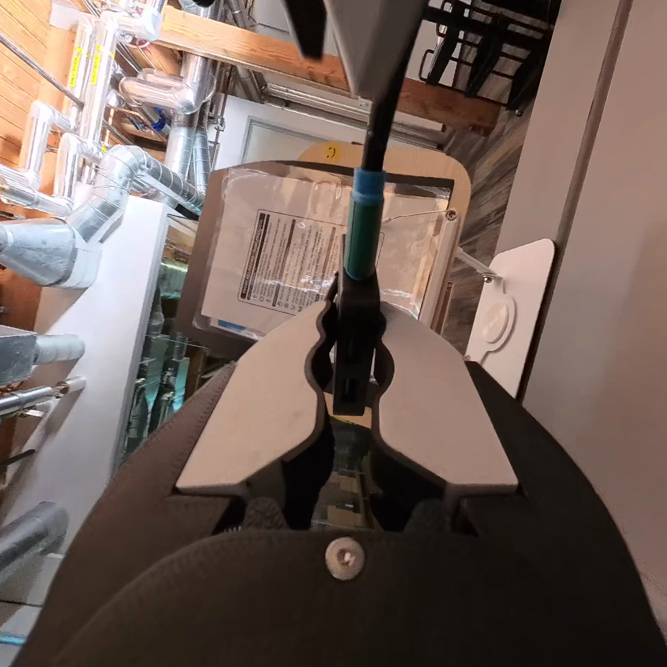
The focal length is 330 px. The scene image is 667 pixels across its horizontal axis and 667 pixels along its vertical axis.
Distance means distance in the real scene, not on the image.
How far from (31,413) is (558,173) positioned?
3.366m

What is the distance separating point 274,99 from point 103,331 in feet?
11.891

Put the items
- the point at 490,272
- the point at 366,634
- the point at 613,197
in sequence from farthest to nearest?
the point at 490,272 > the point at 613,197 > the point at 366,634

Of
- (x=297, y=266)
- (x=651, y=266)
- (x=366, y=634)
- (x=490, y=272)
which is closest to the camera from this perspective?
(x=366, y=634)

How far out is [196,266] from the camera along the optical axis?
0.579 meters

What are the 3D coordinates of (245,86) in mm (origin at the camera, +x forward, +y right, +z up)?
(3865, -1005, 2871)

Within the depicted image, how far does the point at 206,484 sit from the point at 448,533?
0.149 feet

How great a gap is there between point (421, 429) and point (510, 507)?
0.072ft

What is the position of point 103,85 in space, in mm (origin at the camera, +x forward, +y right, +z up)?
(2349, -1561, 1697)

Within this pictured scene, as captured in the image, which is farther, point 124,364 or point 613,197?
point 124,364

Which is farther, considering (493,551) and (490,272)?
(490,272)

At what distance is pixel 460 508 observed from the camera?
6.1cm

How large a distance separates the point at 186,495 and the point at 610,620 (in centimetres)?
7.0

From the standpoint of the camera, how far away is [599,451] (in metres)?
0.261

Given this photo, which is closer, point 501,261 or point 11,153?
point 501,261

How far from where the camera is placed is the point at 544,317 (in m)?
0.373

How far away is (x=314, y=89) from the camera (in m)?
4.265

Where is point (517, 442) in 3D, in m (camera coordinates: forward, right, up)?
(0.069, 0.040, -0.024)

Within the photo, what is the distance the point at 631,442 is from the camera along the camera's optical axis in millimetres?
235

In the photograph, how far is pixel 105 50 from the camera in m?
2.314

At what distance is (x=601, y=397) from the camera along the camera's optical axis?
27.0 centimetres

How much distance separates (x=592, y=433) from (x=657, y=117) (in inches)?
11.38

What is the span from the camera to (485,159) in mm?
2660
